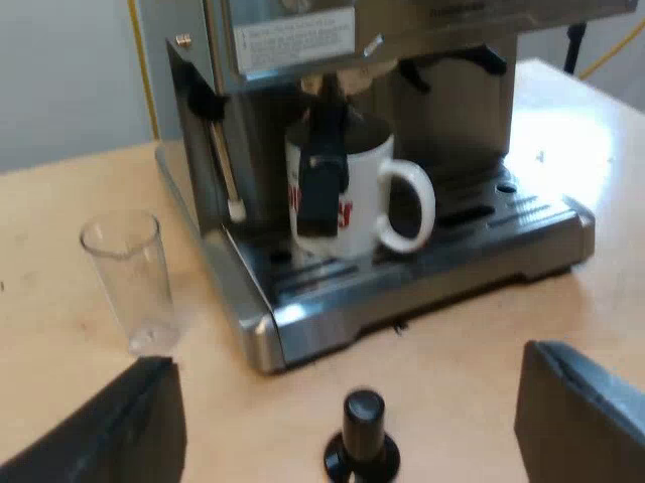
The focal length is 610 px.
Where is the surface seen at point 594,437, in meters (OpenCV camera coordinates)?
(0.038, 0.026, 0.090)

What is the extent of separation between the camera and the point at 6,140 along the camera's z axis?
0.82 meters

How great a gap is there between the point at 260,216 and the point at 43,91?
1.532 feet

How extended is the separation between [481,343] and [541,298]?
81 mm

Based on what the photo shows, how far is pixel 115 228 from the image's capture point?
0.44 meters

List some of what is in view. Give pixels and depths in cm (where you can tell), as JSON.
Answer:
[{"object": "wooden table", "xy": [60, 401], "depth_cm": 44.3}, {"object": "espresso machine", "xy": [293, 40], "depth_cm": 33.1}, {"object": "black knob", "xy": [363, 443], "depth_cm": 36.4}, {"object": "white mug", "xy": [358, 196], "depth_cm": 44.2}, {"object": "dark holder handle", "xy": [325, 166], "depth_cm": 32.7}, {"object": "clear measuring glass", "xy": [126, 277]}]

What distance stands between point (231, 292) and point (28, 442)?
0.17 metres

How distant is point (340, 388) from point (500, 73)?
26.7 centimetres

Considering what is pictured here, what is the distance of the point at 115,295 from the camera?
0.43 metres

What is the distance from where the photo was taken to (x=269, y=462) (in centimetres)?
40.5

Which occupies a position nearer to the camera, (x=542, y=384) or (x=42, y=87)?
(x=542, y=384)

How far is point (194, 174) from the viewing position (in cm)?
48.0

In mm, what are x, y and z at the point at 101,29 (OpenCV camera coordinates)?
(-291, -289, 781)

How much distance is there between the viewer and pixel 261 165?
485mm

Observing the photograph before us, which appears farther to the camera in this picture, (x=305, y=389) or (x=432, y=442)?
(x=305, y=389)

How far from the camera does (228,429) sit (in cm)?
42.5

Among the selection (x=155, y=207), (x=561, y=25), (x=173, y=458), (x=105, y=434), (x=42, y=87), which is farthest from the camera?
(x=42, y=87)

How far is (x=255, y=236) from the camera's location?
1.653 ft
